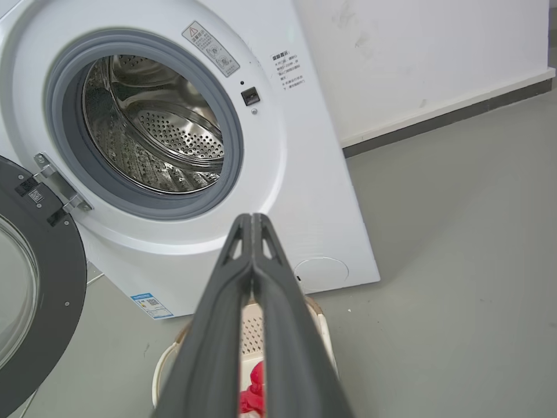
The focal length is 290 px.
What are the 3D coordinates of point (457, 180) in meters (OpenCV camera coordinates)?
(0.480, -0.078, 0.819)

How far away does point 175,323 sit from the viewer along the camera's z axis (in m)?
0.791

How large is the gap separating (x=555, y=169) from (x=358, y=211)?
0.566m

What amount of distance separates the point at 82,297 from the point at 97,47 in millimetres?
445

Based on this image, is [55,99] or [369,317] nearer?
[55,99]

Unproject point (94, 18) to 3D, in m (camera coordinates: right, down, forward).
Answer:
(-0.250, -0.260, 0.354)

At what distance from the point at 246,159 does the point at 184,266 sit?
30.2 centimetres

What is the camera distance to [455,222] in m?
0.720

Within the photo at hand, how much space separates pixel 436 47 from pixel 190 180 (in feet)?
2.723

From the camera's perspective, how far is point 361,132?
1039 millimetres

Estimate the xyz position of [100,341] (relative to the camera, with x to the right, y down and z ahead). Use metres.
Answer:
(-0.566, 0.425, 0.849)

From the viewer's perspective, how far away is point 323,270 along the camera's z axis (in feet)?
2.034

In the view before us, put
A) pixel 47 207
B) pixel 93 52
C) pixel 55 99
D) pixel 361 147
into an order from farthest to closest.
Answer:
pixel 361 147 → pixel 47 207 → pixel 55 99 → pixel 93 52

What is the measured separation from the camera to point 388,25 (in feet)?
2.781

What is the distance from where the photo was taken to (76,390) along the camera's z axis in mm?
732

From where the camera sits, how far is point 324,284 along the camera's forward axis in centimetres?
65.0

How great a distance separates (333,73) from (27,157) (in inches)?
33.54

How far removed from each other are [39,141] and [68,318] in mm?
332

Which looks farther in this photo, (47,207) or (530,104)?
(530,104)

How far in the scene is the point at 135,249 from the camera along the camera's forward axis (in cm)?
60.1

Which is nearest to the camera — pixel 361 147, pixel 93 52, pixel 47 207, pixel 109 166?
pixel 93 52

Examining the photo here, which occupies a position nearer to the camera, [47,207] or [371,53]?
[47,207]

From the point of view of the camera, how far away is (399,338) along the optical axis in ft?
1.858
